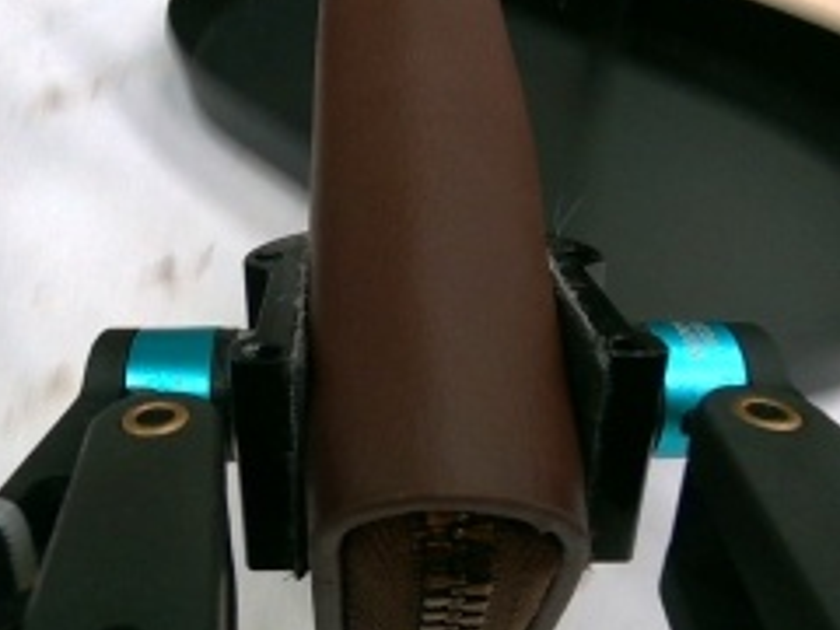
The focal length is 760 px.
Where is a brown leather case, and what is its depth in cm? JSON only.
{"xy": [442, 463], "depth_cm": 7.4}
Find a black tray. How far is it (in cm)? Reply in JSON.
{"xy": [771, 176], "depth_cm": 25.2}
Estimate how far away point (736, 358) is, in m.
0.09
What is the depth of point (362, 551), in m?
0.08
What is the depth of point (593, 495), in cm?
8.2
